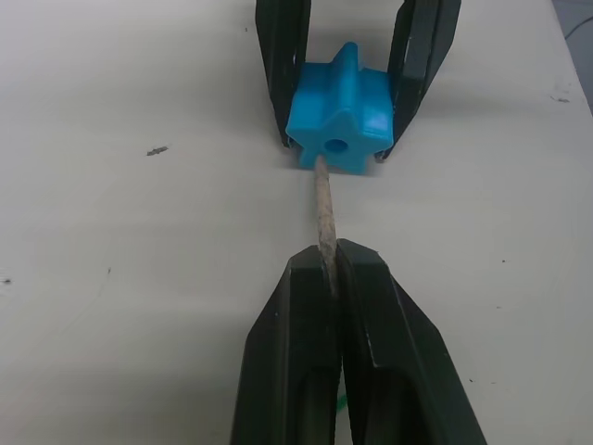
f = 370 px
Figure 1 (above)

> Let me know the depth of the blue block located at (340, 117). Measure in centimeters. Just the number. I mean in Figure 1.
11.3
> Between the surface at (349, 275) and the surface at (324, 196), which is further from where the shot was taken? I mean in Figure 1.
surface at (324, 196)
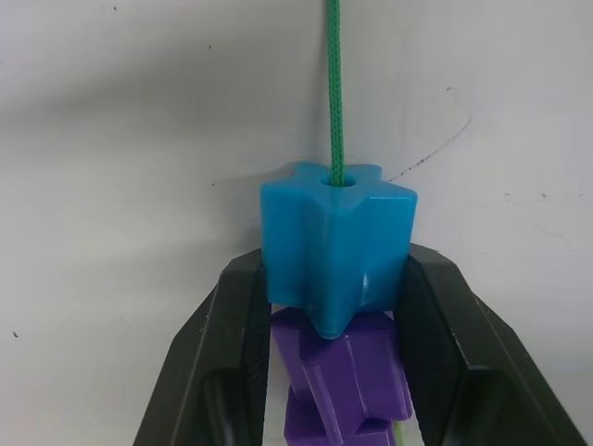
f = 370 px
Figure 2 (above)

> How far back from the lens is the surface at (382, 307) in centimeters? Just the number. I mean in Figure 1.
6.6
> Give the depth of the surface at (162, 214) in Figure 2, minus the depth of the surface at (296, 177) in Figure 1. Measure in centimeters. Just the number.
-2.8
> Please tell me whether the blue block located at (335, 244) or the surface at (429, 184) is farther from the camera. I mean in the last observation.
surface at (429, 184)
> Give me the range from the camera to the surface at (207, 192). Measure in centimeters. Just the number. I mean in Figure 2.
10.1
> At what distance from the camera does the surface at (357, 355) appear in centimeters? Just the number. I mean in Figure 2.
8.7
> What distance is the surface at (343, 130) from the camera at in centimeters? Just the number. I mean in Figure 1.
11.7
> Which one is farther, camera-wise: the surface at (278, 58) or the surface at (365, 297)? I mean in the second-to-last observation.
surface at (278, 58)
